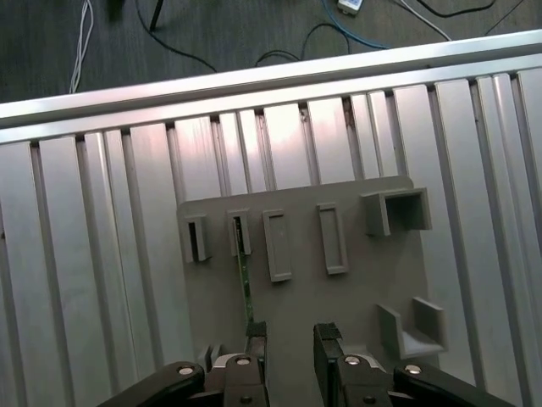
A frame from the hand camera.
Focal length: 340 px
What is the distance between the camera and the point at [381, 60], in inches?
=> 11.9 inches.
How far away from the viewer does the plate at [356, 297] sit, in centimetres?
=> 28.8 centimetres.
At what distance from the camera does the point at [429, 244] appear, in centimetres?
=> 29.9 centimetres.
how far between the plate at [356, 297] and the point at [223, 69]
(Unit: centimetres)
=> 103.8 centimetres.
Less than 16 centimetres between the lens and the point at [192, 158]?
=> Nope.
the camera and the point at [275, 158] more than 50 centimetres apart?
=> Nope.
